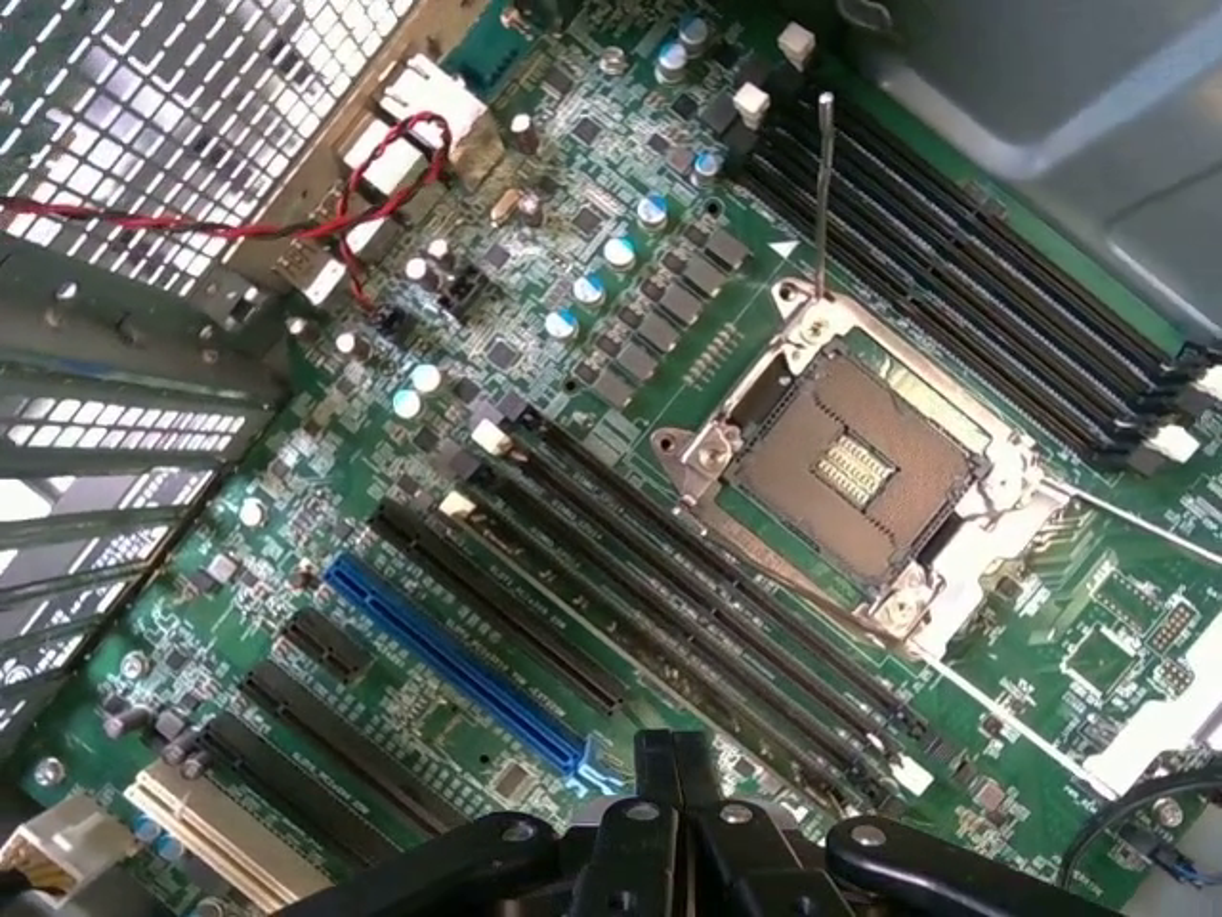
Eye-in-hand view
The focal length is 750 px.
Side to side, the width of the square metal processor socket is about 5.8 centimeters.
